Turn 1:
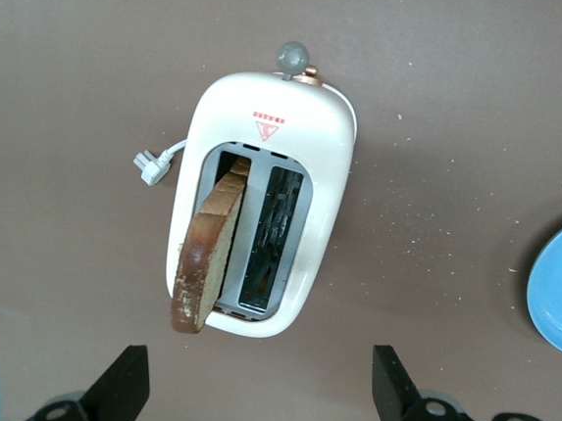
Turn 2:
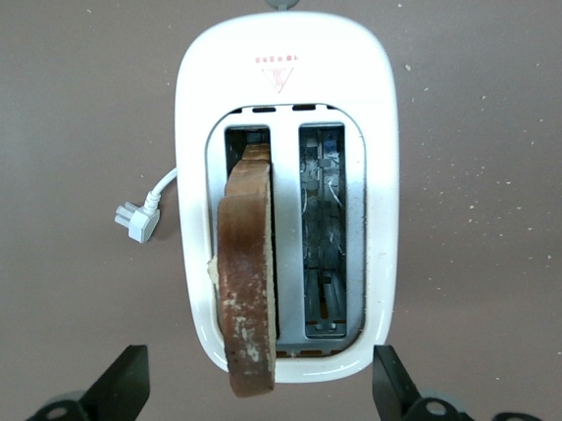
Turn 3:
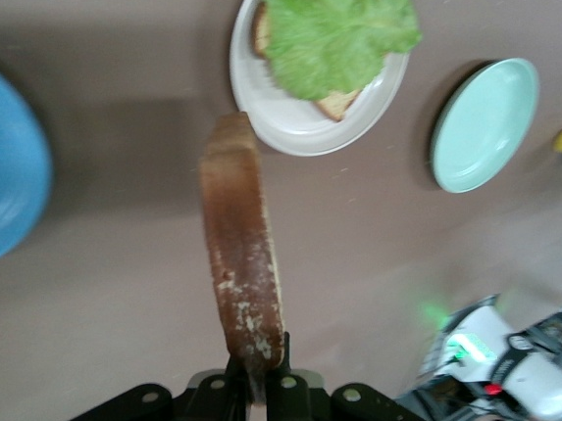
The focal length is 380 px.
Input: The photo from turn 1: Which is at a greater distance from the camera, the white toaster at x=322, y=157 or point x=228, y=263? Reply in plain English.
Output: Point x=228, y=263 is more distant.
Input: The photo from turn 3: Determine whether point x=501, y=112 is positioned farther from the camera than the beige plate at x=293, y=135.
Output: Yes.
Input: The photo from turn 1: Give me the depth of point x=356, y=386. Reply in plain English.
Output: I'd say 533 mm.
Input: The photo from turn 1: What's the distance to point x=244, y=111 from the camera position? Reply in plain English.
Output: I'd say 276 mm.
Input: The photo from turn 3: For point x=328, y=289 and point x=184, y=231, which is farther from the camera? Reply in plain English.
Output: Point x=328, y=289, I'd say.
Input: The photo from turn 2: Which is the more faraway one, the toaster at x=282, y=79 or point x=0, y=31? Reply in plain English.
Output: Point x=0, y=31 is the more distant one.
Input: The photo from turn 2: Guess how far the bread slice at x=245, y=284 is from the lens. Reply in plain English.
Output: It's about 148 mm away.
